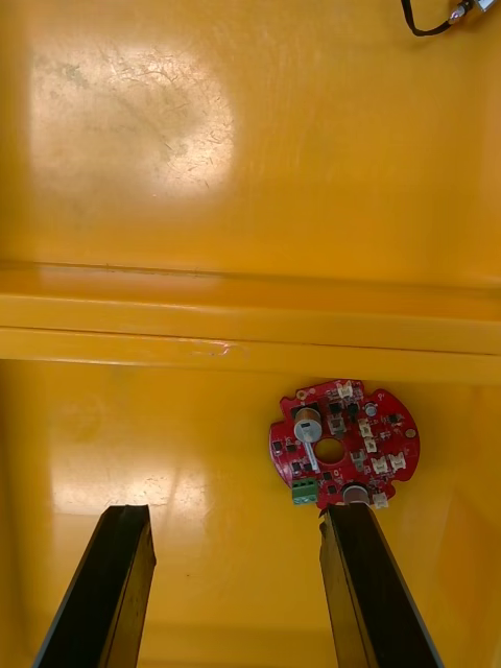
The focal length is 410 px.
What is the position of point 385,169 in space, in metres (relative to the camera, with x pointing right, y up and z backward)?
(0.079, 0.084, -0.221)

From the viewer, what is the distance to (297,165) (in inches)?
8.73

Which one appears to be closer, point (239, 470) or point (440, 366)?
point (440, 366)

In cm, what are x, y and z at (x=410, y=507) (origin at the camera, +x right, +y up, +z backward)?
(11.5, -12.5, -27.6)

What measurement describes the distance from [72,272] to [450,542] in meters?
0.300

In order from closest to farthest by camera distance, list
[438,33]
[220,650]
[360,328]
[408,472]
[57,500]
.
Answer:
1. [360,328]
2. [438,33]
3. [408,472]
4. [57,500]
5. [220,650]

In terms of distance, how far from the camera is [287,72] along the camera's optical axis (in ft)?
0.688

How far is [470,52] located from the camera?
0.675 ft

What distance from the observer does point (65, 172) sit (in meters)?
0.225

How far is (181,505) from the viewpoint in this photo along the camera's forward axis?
0.915 feet

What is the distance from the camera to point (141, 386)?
257mm

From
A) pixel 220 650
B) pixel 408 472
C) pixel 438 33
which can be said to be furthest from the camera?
pixel 220 650

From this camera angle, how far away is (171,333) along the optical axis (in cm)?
18.2

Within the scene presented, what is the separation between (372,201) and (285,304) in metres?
0.088

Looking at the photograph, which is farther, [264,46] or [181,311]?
[264,46]

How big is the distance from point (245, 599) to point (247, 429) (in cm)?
14.0

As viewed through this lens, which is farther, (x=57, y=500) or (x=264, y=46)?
(x=57, y=500)

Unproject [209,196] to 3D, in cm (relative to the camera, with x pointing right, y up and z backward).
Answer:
(-1.7, 7.0, -22.7)

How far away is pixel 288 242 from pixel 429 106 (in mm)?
101

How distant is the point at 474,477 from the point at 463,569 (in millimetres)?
62

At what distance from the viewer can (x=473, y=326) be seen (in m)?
0.178

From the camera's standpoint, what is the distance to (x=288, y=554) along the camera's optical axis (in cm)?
28.8

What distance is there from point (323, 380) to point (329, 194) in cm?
10.9
